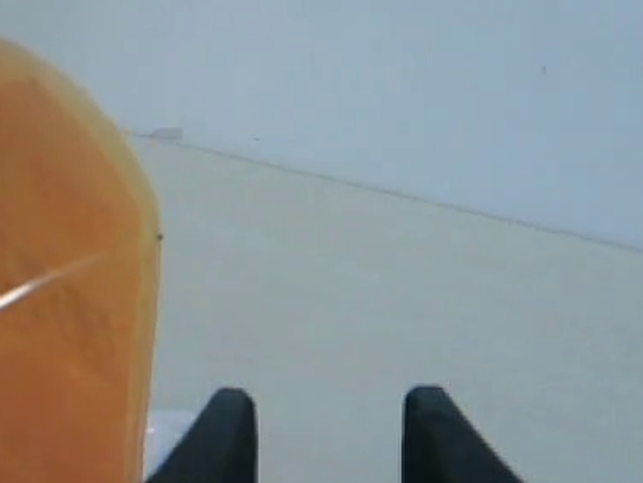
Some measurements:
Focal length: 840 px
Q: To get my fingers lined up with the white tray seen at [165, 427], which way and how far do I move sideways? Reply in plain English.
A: I need to move sideways to line up with the white tray seen at [165, 427], and the move is 69 mm to the left.
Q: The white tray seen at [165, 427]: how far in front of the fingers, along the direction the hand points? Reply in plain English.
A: The along-axis distance from the fingertips to the white tray seen at [165, 427] works out to 194 mm.
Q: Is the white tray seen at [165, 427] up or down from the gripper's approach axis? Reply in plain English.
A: In the end effector's frame, the vertical direction toward the white tray seen at [165, 427] is down.
